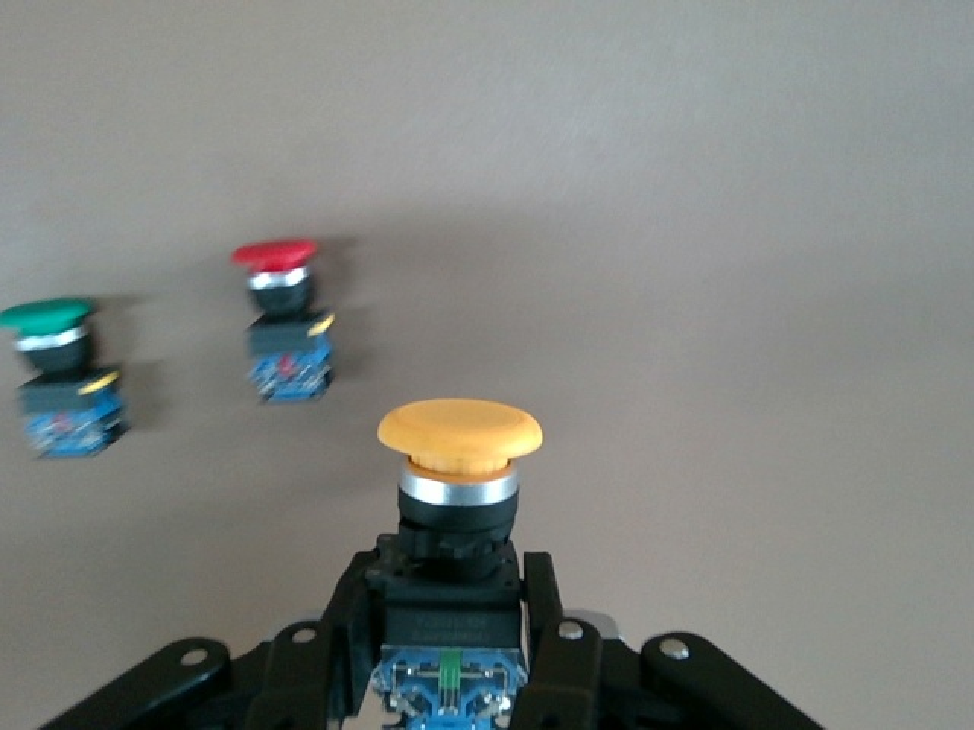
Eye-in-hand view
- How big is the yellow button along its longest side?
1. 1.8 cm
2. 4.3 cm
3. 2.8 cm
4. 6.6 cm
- 2
